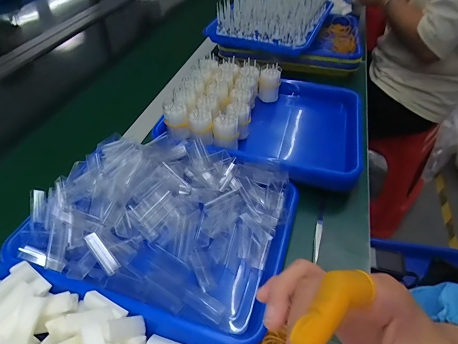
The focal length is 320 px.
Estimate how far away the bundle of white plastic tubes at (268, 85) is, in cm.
61.5
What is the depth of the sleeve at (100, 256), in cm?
38.2
